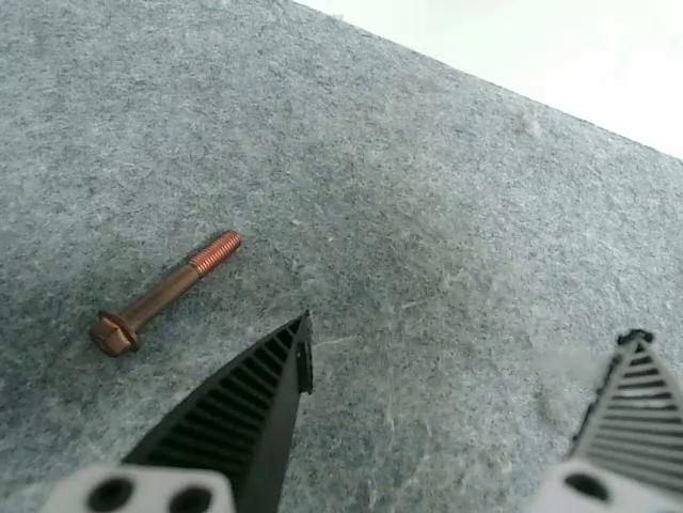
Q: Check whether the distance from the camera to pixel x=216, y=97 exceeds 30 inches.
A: nope
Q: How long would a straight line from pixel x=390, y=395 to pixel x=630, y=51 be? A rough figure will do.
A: 12 inches
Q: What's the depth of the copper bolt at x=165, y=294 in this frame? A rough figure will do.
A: 8 inches
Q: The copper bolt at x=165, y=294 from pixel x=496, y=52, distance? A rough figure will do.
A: 12 inches
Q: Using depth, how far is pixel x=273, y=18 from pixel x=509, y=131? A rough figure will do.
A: 7 inches
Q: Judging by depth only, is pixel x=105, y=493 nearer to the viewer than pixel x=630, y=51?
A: yep
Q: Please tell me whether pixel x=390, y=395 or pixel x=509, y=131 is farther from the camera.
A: pixel x=509, y=131
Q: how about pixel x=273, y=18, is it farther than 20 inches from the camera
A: nope
